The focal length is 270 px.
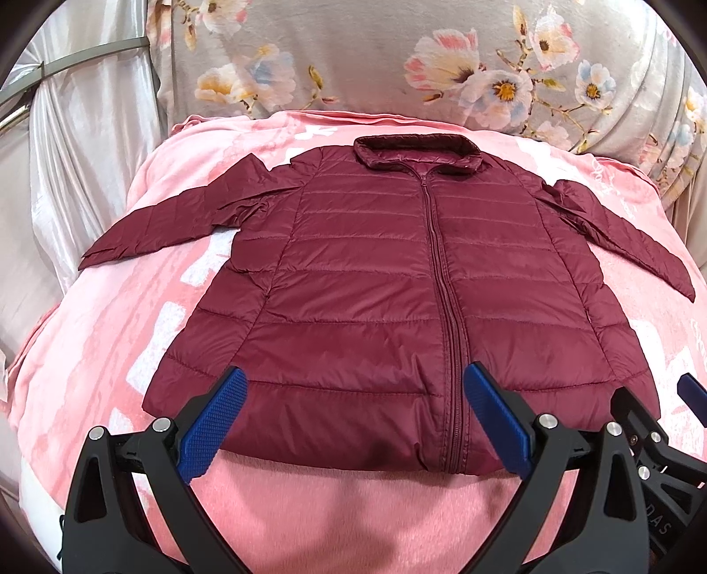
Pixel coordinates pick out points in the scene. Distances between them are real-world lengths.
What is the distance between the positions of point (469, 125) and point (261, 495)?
84.6 cm

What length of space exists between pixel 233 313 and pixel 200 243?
0.595 feet

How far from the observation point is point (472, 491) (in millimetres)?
144

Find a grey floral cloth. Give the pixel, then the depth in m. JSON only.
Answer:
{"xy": [398, 66], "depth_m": 0.471}

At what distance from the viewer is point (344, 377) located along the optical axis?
7.32 inches

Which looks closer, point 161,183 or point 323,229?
point 323,229

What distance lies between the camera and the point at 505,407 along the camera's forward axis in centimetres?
7.3

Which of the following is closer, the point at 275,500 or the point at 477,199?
the point at 275,500

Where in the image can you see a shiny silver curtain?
(66, 155)

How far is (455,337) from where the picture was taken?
19.7 cm

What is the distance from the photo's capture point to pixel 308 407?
0.172 metres

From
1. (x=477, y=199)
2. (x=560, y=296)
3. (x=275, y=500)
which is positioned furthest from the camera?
(x=477, y=199)

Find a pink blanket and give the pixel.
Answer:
[111, 345]

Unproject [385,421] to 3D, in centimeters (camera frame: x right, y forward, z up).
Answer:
(2.1, 16.1, -8.8)

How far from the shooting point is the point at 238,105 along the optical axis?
1.926ft

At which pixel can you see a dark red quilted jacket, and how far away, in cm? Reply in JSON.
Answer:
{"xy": [376, 287], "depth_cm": 25.4}

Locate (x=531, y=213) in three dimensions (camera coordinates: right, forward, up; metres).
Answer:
(0.277, 0.347, 0.114)

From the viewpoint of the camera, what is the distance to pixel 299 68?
0.504 meters

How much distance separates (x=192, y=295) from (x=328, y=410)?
0.229 meters

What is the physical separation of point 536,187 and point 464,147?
0.158 metres

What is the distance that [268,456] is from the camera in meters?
0.156
